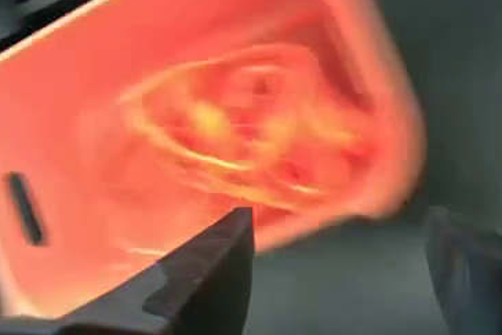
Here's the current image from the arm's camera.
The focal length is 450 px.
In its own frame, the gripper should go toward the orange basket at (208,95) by 47 millimetres to the left and 14 millimetres up.
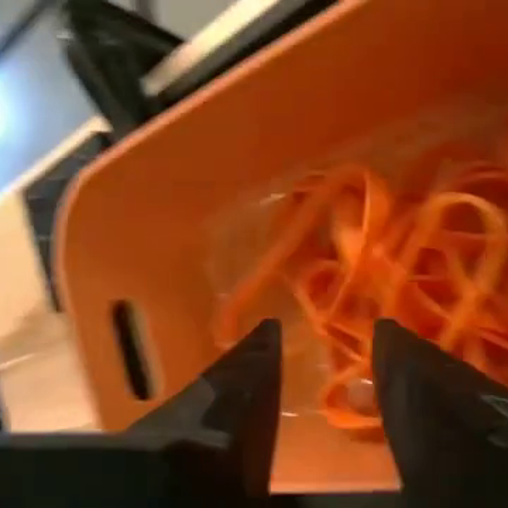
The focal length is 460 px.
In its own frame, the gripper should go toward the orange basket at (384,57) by 14 millimetres to the right and 64 millimetres up.
